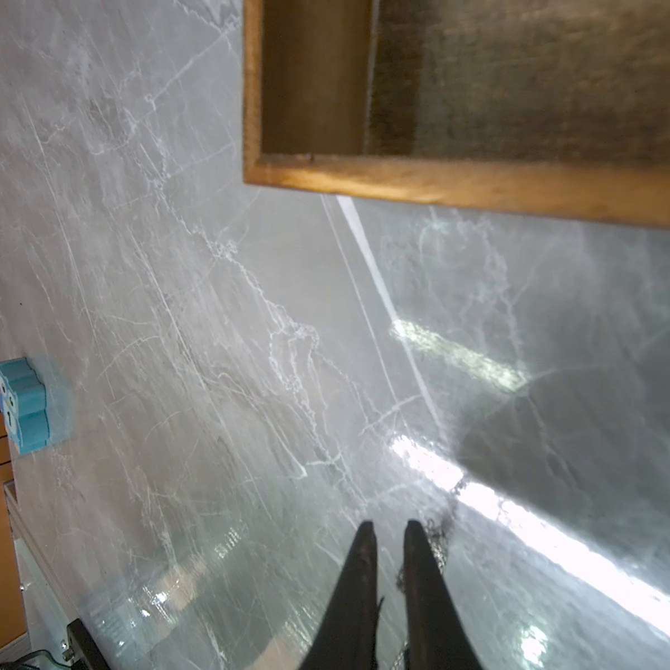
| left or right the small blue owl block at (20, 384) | left |
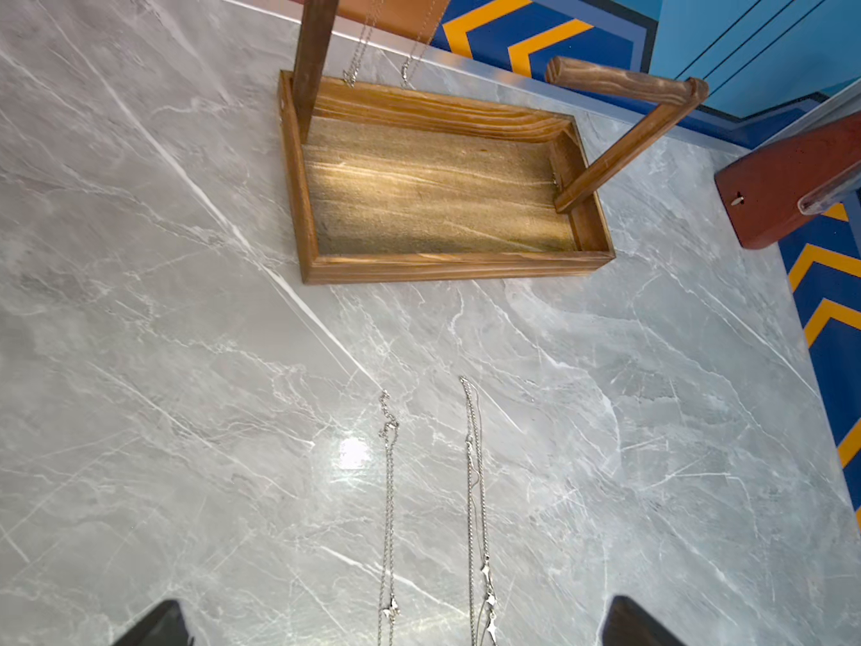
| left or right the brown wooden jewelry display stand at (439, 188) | right |
